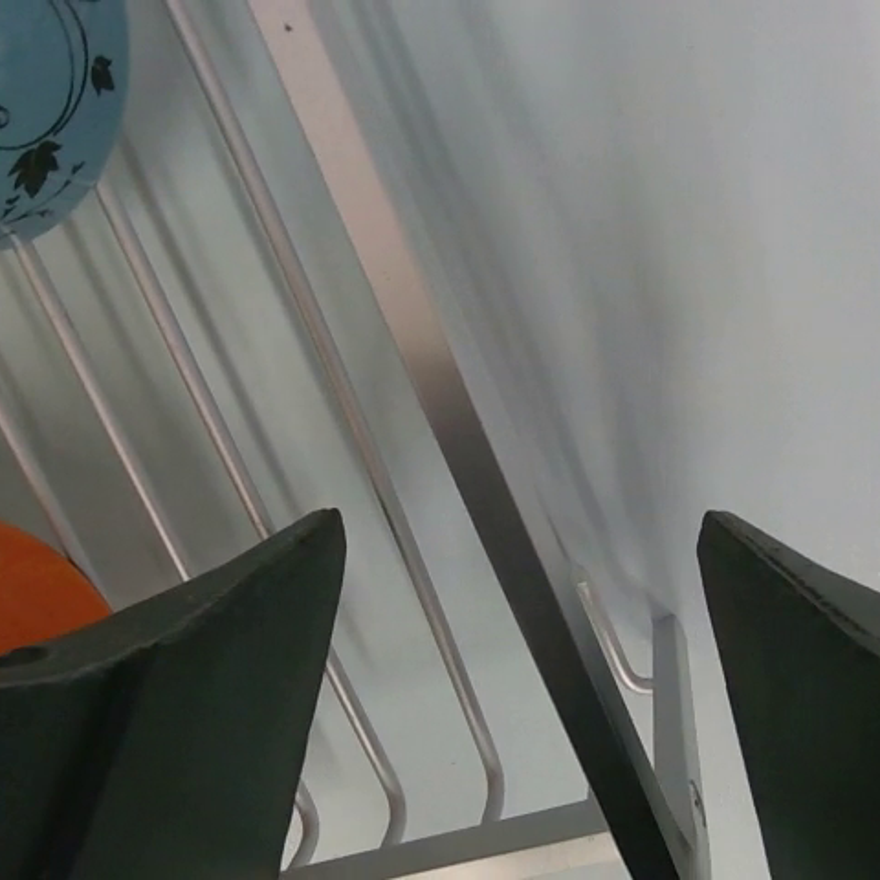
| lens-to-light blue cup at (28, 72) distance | 11.0 cm |
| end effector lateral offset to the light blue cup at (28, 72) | 7.3 cm left |
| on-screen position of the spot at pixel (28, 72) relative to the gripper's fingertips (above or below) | above |
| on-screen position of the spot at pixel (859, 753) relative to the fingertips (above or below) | below |
